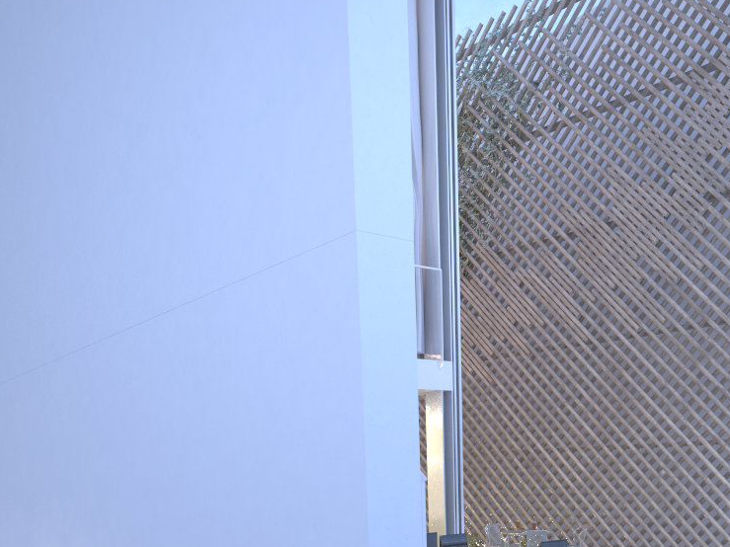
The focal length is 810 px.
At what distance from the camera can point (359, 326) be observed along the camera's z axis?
2.29 m

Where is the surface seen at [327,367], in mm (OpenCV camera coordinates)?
(-108, 247, 2393)

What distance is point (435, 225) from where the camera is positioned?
16.8 feet

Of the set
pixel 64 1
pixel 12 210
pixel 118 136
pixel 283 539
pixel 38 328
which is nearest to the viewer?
pixel 283 539

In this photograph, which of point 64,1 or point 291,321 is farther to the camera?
point 64,1

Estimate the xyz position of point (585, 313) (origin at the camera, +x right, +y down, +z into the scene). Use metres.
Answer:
(1.62, 0.26, 6.36)

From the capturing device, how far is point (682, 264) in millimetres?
5930

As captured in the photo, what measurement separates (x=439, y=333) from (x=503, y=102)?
9.72ft

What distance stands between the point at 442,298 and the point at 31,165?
218cm

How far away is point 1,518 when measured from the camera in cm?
548

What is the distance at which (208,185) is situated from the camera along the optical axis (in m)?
3.04

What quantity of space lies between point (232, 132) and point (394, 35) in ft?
2.12

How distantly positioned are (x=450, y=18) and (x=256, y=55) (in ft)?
9.23

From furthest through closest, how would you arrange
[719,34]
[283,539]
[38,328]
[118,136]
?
[719,34] → [38,328] → [118,136] → [283,539]

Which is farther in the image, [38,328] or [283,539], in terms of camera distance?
[38,328]

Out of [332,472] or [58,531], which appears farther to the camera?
[58,531]

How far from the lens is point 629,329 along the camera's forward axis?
6.06 m

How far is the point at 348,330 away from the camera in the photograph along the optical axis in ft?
7.63

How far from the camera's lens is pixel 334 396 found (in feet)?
7.72

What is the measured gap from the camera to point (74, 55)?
4109mm

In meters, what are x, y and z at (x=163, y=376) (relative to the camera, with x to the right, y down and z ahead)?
(-0.78, 0.38, 3.32)

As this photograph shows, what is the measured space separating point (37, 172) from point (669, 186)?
499cm

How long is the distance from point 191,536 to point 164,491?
282 millimetres
